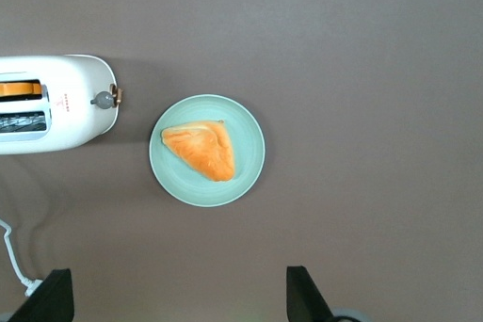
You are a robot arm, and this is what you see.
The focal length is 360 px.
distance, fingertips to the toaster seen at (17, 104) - 16.3 in
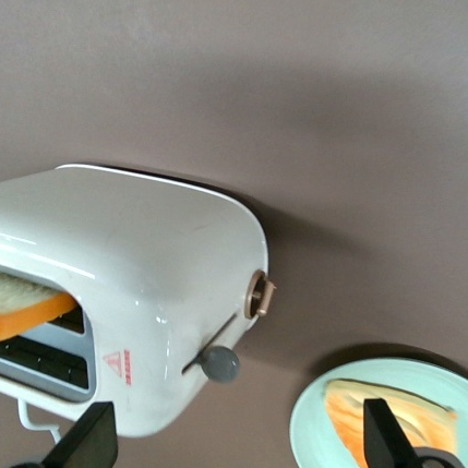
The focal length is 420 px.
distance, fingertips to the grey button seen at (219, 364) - 4.0 in
